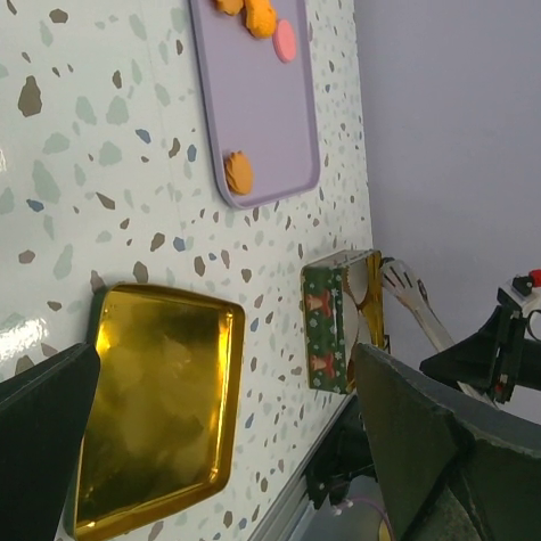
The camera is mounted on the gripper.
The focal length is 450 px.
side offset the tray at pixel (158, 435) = left 2.5 inches
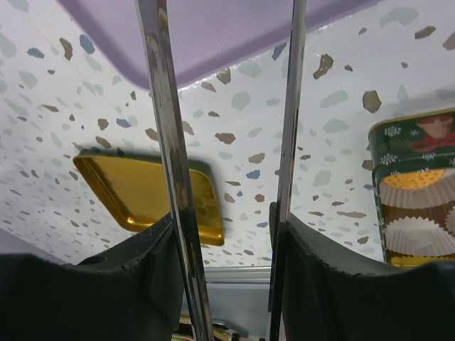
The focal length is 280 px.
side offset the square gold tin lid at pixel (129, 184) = left 5.4 inches
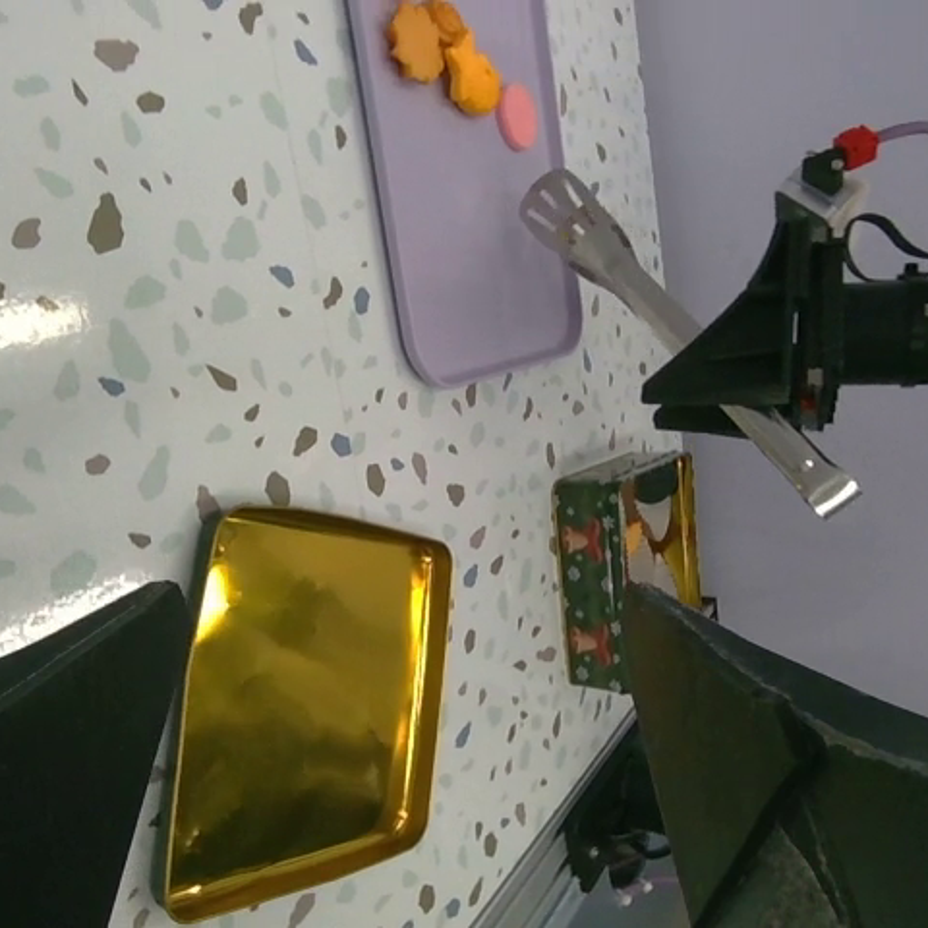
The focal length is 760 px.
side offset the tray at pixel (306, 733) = left 2.3 inches
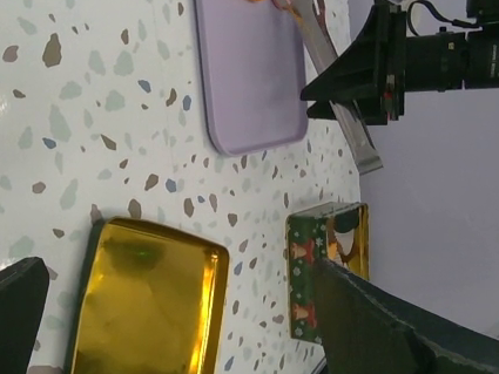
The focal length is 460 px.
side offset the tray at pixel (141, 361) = left 1.7 inches
